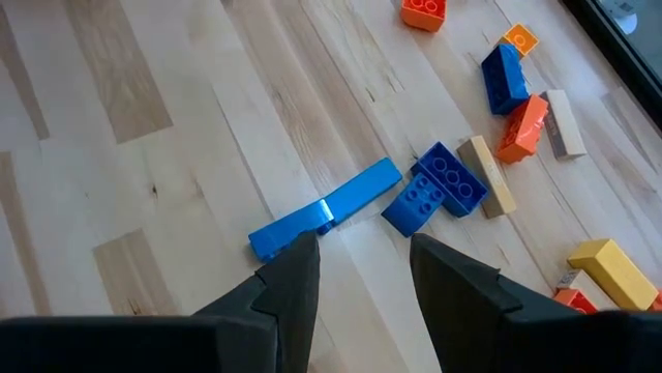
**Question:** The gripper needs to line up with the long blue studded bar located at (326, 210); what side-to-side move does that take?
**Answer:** left by 19 millimetres

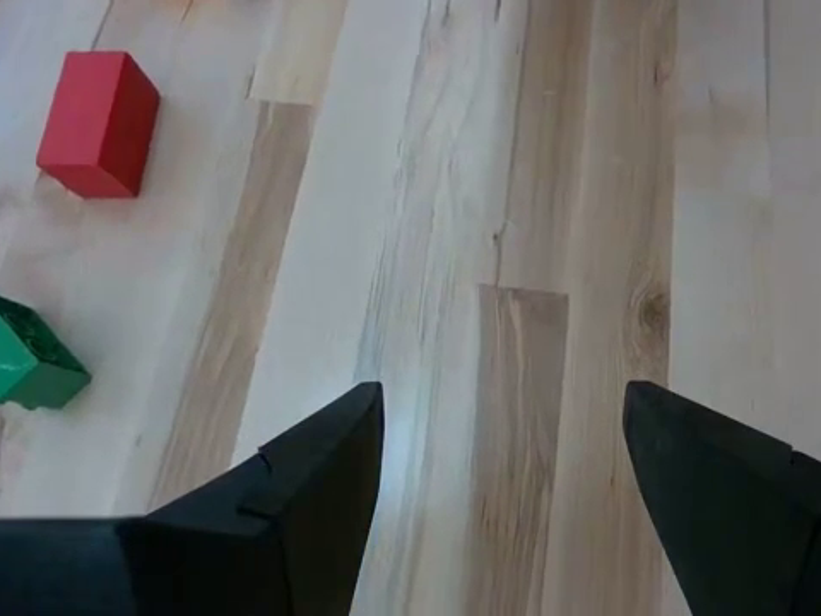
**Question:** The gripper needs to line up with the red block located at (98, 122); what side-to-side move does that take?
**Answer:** left by 167 millimetres

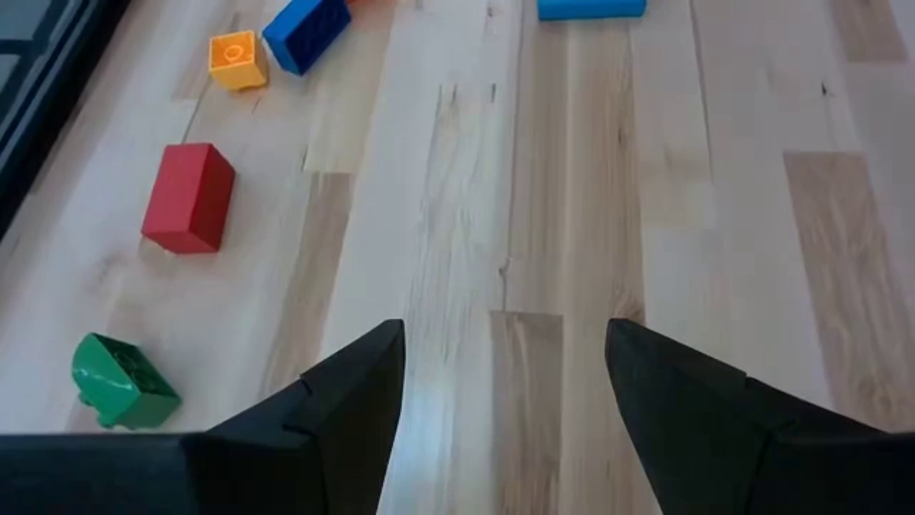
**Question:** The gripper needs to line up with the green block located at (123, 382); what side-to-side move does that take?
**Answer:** left by 175 millimetres

